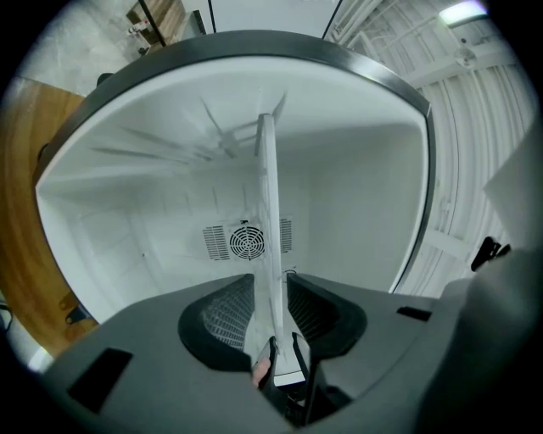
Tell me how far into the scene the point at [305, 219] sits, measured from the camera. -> 0.274 m or so.
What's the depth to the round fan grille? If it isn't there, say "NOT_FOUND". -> 0.268 m or so.
